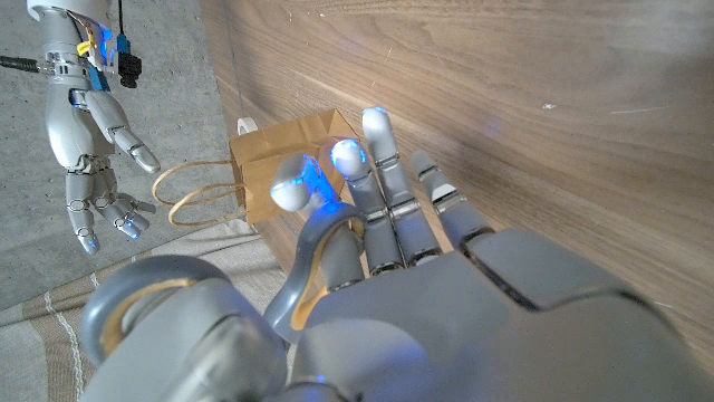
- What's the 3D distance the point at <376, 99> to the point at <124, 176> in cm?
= 87.2
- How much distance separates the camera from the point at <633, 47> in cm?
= 12.9
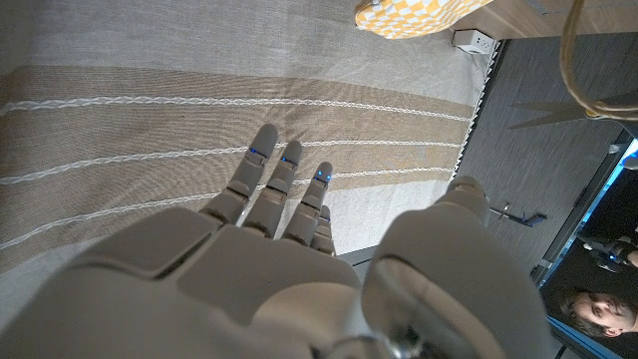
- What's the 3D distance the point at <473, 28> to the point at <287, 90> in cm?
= 70.1
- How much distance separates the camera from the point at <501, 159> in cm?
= 174.4
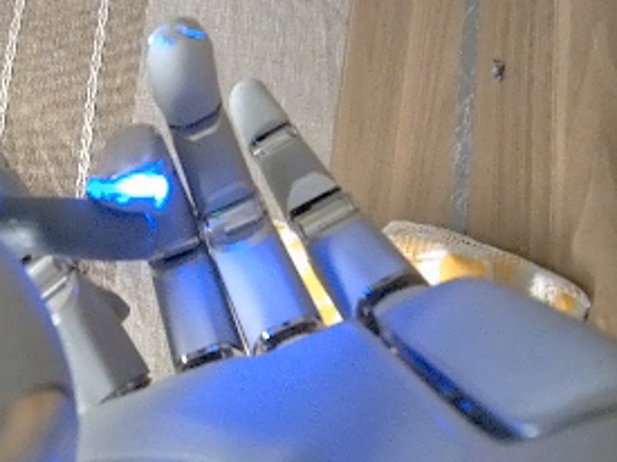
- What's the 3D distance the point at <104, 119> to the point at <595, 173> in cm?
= 47.1
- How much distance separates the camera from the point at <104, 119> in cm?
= 56.1
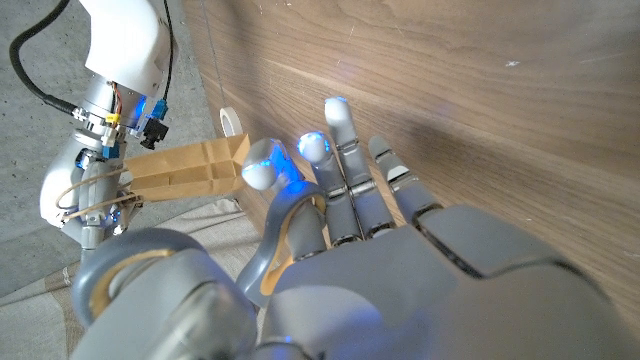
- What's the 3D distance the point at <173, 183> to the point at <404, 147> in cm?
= 30.1
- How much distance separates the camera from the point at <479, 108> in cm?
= 16.9
